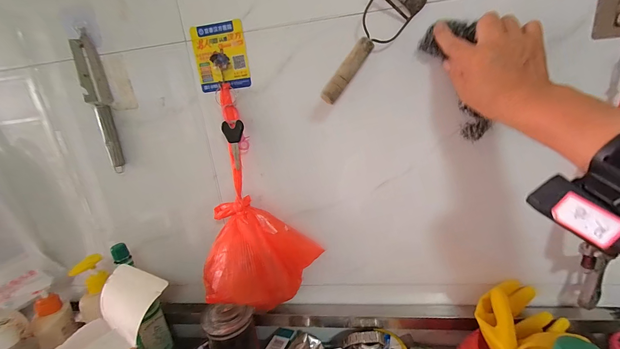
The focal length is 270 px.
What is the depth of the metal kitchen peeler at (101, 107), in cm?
40.5
